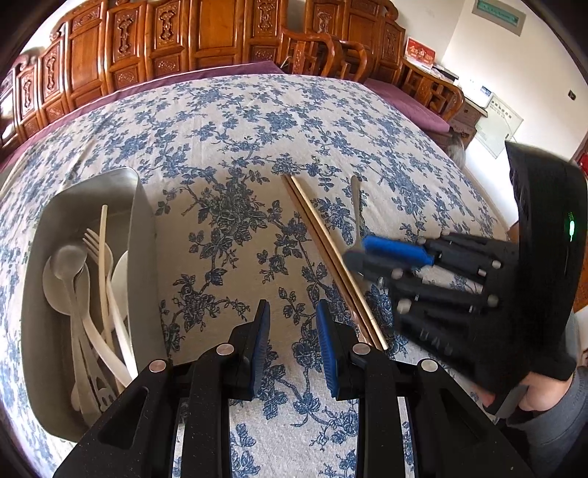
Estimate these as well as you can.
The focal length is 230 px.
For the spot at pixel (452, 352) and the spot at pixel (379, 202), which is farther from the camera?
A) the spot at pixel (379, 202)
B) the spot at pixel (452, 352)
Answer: A) the spot at pixel (379, 202)
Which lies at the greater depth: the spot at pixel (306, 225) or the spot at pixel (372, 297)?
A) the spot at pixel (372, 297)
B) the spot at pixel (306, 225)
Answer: B) the spot at pixel (306, 225)
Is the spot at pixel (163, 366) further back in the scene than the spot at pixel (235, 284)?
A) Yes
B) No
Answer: B) No
